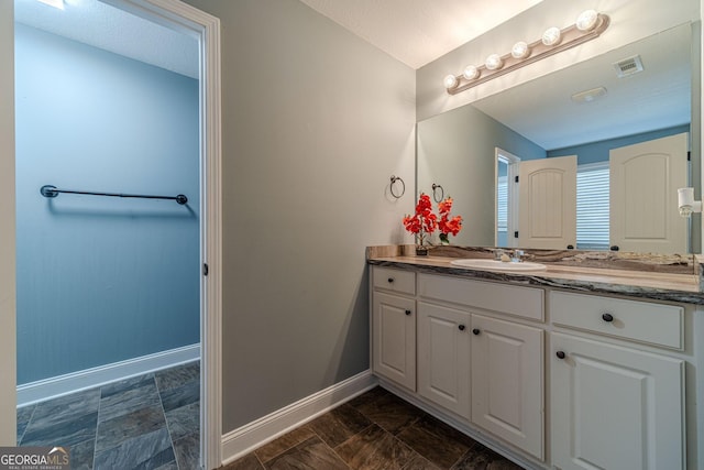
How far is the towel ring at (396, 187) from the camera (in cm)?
202.7
